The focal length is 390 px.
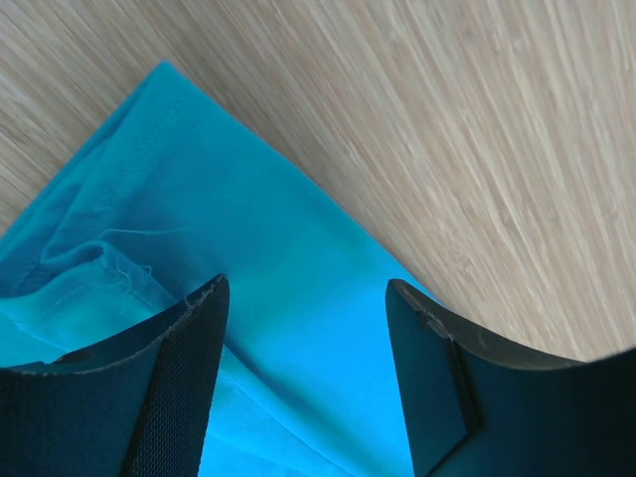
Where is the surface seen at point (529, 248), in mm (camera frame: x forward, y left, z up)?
(227, -123, -5)

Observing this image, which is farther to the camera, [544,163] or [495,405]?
[544,163]

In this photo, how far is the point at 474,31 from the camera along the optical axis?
17.3 cm

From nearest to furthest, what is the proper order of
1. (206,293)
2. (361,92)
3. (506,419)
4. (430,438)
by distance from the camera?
1. (506,419)
2. (430,438)
3. (206,293)
4. (361,92)

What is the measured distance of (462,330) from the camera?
3.72 inches

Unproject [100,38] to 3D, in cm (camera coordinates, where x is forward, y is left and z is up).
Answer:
(12.8, 7.2, 6.7)

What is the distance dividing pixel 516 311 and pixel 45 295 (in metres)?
0.244

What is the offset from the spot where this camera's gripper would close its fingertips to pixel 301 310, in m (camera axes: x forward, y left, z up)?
(0.033, 0.005, -0.014)

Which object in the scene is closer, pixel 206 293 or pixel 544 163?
pixel 206 293

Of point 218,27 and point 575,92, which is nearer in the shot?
point 218,27

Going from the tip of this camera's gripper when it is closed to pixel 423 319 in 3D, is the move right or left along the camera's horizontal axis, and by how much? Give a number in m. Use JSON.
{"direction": "right", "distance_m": 0.031}

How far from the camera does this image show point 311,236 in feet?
0.564

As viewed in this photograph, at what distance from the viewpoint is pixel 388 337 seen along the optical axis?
0.205 metres

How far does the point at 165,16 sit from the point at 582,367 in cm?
15.1

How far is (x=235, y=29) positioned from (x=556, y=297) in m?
0.242

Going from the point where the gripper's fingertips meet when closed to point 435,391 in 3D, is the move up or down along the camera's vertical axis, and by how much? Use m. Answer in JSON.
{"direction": "down", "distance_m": 0.019}

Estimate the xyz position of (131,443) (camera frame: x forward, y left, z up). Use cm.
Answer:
(6.9, 3.4, -3.6)

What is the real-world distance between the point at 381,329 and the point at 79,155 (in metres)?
0.153

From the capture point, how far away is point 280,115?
0.510ft

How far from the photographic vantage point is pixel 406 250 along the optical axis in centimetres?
19.7

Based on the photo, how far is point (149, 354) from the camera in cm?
7.8

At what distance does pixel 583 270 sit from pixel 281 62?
0.755 feet

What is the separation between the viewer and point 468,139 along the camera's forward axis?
0.189m

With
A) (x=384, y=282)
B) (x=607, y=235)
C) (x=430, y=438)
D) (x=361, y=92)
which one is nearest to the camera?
(x=430, y=438)

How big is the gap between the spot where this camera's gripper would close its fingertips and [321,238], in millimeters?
32

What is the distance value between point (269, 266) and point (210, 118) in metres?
0.065

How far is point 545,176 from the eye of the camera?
214 millimetres
